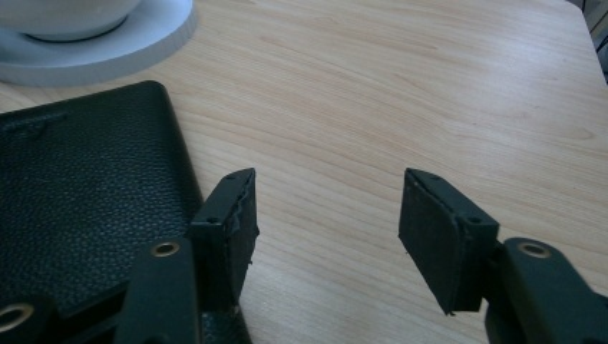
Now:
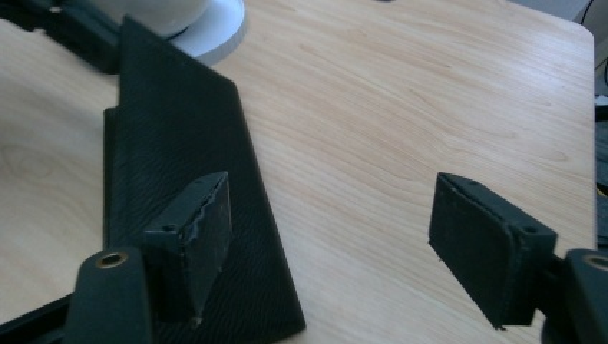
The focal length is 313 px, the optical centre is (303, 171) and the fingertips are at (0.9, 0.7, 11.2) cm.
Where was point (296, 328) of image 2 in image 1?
out of view
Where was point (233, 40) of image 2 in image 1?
[179, 36]
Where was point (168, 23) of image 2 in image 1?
[89, 21]
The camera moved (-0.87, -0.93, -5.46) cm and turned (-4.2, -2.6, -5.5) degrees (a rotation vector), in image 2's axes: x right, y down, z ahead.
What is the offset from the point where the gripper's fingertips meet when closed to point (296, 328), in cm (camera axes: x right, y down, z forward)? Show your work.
Match in image 1: out of view, so can't triangulate
Depth: about 16.5 cm
Right of the camera = (x - centre x) * depth / focal length = (296 - 303) * 16.5 / 313 = -0.4 cm
Down from the camera = (y - centre y) * depth / focal length = (328 - 171) * 16.5 / 313 = 8.3 cm
Offset = (right, down, depth) - fingertips = (-0.4, 8.3, 16.5) - (0.9, 0.7, 11.2) = (-1.3, 7.6, 5.3) cm
Between the fingers? no
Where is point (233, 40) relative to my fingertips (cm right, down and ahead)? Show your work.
Match in image 1: (179, 36)
Lens distortion: small
With the camera's turn undone = (179, 36) rotated by (4.2, 2.6, 5.5) degrees = (206, -1)
Disparity in y = -1 - 40 = -41 px
Pixels from centre = -1 - 171 = -172 px
Depth = (focal length * move down - pixels from centre * move ahead) / disparity = (313 * (-0.93) - (-172) * (-5.46)) / (-41) = (-291.09 - 939.12) / (-41) = -1230.21 / (-41) = 30.0 cm
Right of the camera = (x - centre x) * depth / focal length = (233 - 303) * 30.0 / 313 = -6.7 cm
Down from the camera = (y - centre y) * depth / focal length = (40 - 171) * 30.0 / 313 = -12.6 cm
Offset = (right, down, depth) - fingertips = (-6.7, -12.6, 30.0) - (0.9, 0.7, 11.2) = (-7.6, -13.3, 18.8) cm
Between the fingers? no
